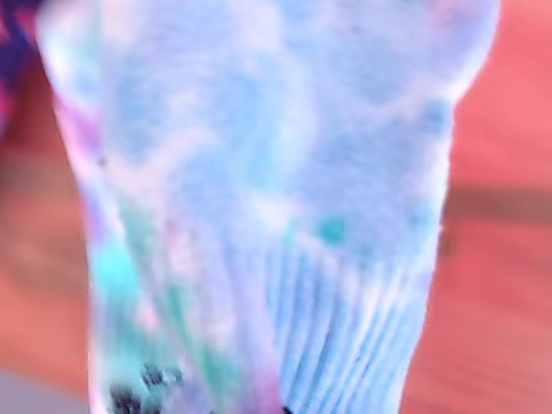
The camera sees the spot at <188, 115> at a depth of 16.1 cm.
The camera sees the spot at <276, 0> at a depth of 17.7 cm.
The camera sees the spot at <88, 396> at a depth of 26.6 cm.
